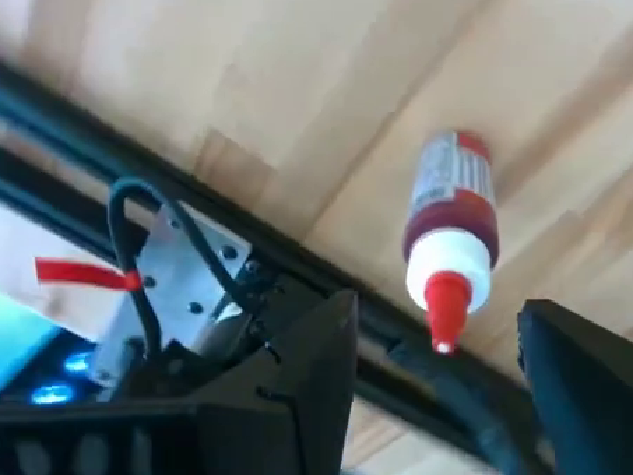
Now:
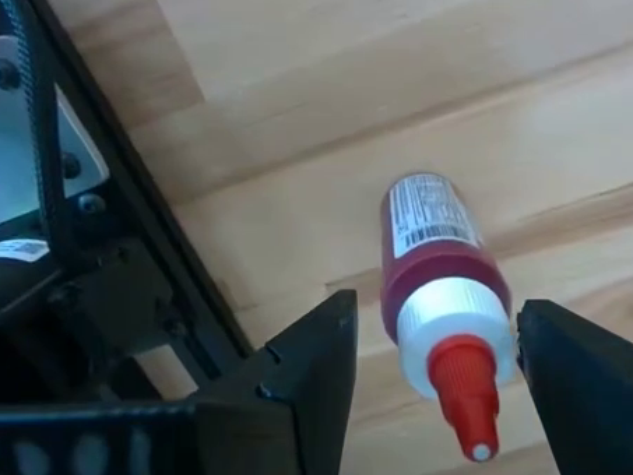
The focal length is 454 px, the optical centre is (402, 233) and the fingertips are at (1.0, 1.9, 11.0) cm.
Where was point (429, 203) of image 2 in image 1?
[430, 168]
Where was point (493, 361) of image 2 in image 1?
[469, 292]
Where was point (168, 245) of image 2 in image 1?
[308, 269]
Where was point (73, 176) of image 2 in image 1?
[235, 257]
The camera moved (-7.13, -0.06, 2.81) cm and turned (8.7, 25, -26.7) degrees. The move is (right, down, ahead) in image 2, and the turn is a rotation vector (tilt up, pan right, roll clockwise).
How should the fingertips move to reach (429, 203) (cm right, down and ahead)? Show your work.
In image 1: (430, 168)
Lens distortion: small
Without the rotation = (430, 168) rotated by (-8.7, -25, 26.7) degrees = (244, 207)
Shift in x = 244 − 429 = -185 px
Pixels from centre = 244 − 402 = -158 px
Depth = (focal length × move right − pixels from centre × move ahead) ÷ shift = (454 × (-7.13) − (-158) × 2.81) ÷ (-185) = (-3237.02 − (-443.98)) ÷ (-185) = -2793.04 ÷ (-185) = 15.1 cm
Right of the camera = (x − centre x) × depth ÷ focal length = (429 − 402) × 15.1 ÷ 454 = 0.9 cm
Down from the camera = (y − centre y) × depth ÷ focal length = (203 − 233) × 15.1 ÷ 454 = -1.0 cm
Offset = (right, down, depth) − fingertips = (0.9, -1.0, 15.1) − (1.0, 1.9, 11.0) = (-0.1, -2.9, 4.1) cm
Between the fingers? no
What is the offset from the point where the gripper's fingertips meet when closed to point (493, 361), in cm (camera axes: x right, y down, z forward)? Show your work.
In image 1: (469, 292)
Lens distortion: small
Without the rotation = (469, 292) rotated by (-8.7, -25, 26.7) degrees = (218, 345)
Shift in x = 218 − 493 = -275 px
Pixels from centre = 218 − 402 = -184 px
Depth = (focal length × move right − pixels from centre × move ahead) ÷ shift = (454 × (-7.13) − (-184) × 2.81) ÷ (-275) = (-3237.02 − (-517.04)) ÷ (-275) = -2719.98 ÷ (-275) = 9.9 cm
Right of the camera = (x − centre x) × depth ÷ focal length = (493 − 402) × 9.9 ÷ 454 = 2.0 cm
Down from the camera = (y − centre y) × depth ÷ focal length = (361 − 233) × 9.9 ÷ 454 = 2.8 cm
Offset = (right, down, depth) − fingertips = (2.0, 2.8, 9.9) − (1.0, 1.9, 11.0) = (1.0, 0.9, -1.1) cm
Between the fingers? yes
